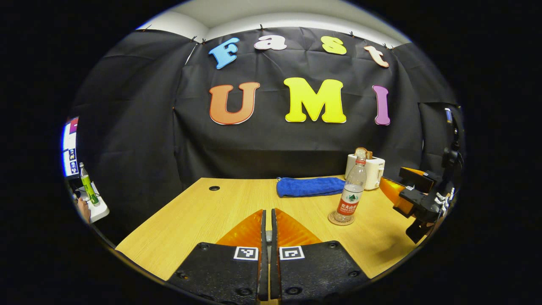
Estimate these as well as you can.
The z-distance from the camera to the spot at column 203, row 152 is 71.2 cm.
The z-distance from the camera to the spot at column 305, row 140 is 67.1 cm.
Looking at the spot at column 164, row 111 and the spot at column 227, row 59, what sits nearer the lens is the spot at column 164, row 111.
The range from the camera to the spot at column 329, row 106 is 63.8 cm.
The spot at column 236, row 173 has a depth from the camera of 72.8 cm.
Measured from the camera, the spot at column 363, row 126 is 62.2 cm away.
